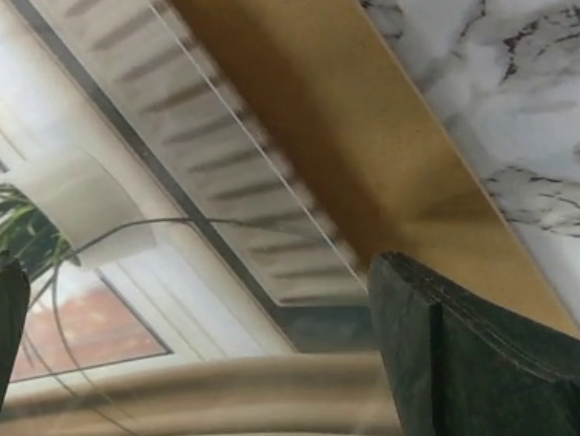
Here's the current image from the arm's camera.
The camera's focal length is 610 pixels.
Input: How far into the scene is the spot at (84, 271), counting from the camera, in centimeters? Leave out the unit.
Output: 22.1
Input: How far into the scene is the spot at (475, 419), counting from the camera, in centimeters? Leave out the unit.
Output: 9.6
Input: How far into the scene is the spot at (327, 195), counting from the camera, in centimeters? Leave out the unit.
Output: 17.2
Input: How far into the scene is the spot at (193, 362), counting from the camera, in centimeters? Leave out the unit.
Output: 23.6
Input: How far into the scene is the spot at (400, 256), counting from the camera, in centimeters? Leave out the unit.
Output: 14.2
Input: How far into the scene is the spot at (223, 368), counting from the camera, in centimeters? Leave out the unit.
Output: 23.2
